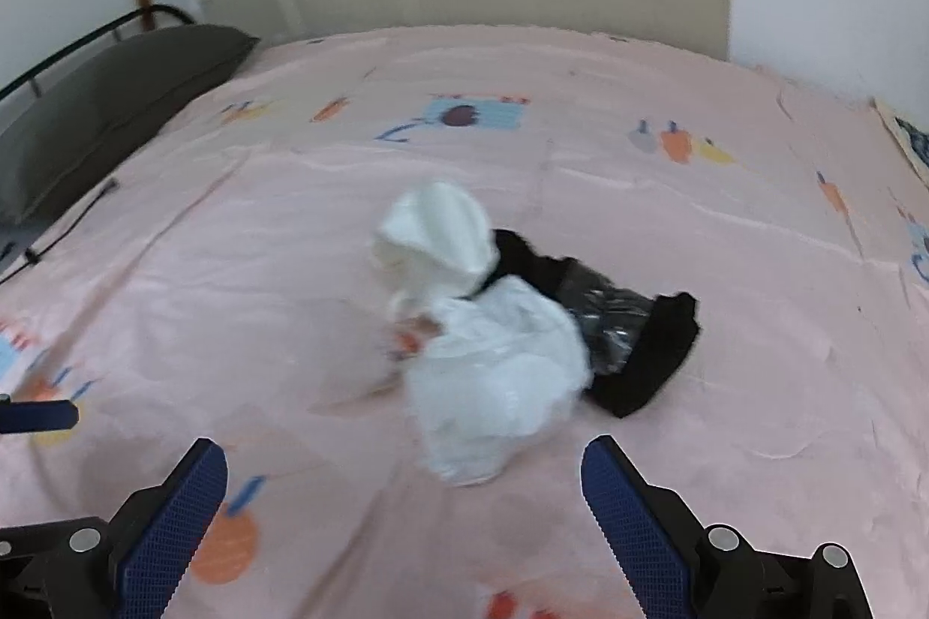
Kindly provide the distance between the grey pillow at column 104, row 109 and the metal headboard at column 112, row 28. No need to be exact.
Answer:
47cm
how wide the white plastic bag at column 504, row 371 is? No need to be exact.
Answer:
8cm
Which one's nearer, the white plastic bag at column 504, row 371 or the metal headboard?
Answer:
The white plastic bag
